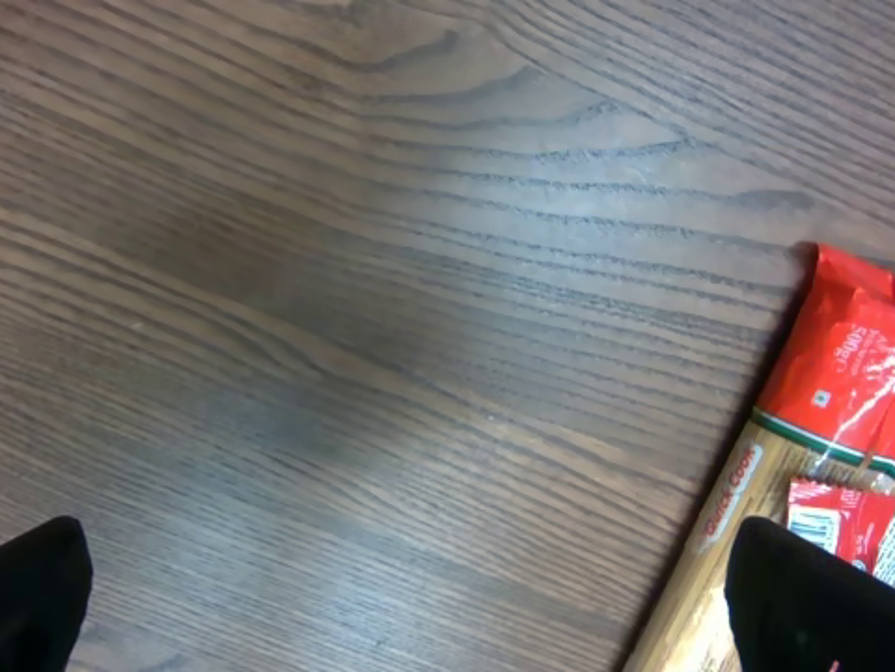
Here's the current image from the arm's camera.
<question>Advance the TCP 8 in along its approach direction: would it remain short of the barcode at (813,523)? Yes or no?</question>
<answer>No.</answer>
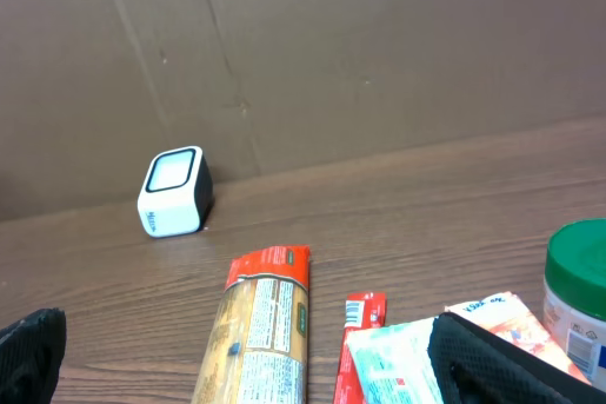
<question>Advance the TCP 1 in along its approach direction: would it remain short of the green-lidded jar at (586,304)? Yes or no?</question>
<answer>Yes.</answer>
